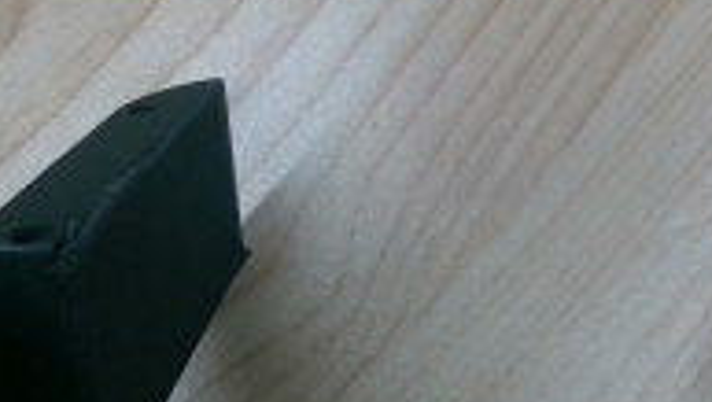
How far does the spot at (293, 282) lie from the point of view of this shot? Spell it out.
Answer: one hundred five millimetres
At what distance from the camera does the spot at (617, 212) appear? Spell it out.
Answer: one hundred two millimetres
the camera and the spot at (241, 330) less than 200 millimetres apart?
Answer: yes
